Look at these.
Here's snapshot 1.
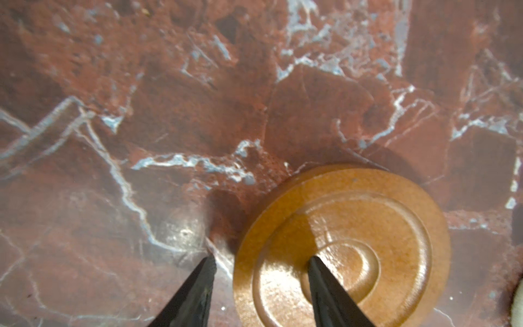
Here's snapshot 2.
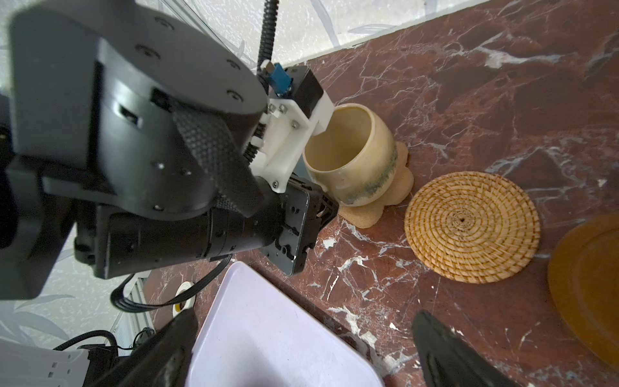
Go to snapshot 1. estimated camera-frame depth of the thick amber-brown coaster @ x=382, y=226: 0.087 meters
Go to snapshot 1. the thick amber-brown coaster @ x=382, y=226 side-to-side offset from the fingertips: 0.059 meters to the right
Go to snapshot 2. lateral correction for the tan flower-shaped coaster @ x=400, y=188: right
